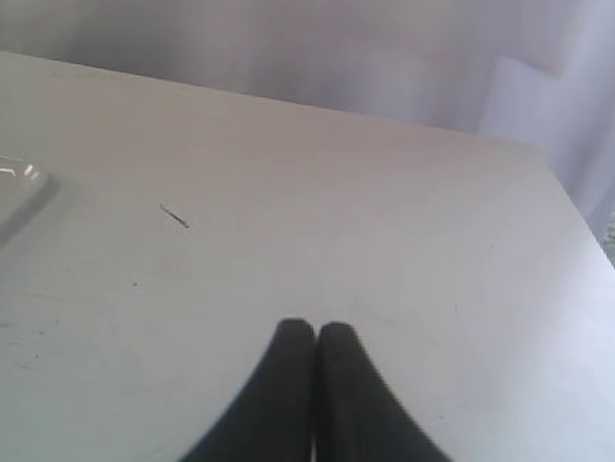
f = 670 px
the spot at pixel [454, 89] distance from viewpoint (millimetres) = 769
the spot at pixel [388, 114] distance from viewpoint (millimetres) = 791
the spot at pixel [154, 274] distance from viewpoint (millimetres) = 453
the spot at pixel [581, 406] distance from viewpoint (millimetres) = 407
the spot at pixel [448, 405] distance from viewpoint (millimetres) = 391
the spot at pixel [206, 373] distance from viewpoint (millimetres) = 385
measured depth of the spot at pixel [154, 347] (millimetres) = 396
